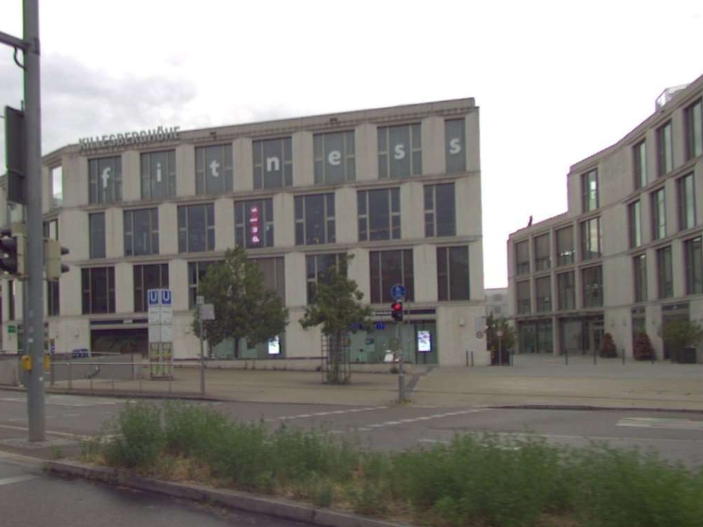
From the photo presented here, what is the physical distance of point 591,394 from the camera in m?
22.1

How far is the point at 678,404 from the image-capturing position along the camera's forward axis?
18.8 meters

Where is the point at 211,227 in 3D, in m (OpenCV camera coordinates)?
(-9.79, -2.48, 48.13)

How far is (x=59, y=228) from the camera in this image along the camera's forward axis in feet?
162

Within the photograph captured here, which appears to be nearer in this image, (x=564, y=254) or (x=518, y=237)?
(x=564, y=254)

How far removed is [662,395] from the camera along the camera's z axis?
21.9 m

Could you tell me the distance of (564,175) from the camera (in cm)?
6703

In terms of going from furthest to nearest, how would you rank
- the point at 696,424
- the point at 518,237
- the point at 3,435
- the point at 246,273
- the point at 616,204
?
the point at 518,237
the point at 616,204
the point at 246,273
the point at 696,424
the point at 3,435

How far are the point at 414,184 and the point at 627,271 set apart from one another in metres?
20.5

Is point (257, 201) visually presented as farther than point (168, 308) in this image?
Yes

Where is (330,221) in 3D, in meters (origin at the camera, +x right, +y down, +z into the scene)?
(-1.52, -2.71, 47.20)

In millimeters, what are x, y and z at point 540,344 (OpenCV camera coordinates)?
(18026, 7825, 72395)

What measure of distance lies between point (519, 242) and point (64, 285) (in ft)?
155

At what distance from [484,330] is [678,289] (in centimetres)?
1304

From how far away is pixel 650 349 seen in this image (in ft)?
169

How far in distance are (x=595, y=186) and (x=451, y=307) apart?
24.1 m

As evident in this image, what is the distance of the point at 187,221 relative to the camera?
48.4m

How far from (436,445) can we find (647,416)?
7.46m

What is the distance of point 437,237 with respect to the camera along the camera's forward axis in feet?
152

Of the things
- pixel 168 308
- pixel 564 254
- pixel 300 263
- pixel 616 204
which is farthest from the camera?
pixel 564 254

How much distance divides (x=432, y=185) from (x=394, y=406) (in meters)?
29.4

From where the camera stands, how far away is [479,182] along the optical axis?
4593 centimetres

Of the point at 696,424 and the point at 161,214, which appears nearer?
the point at 696,424
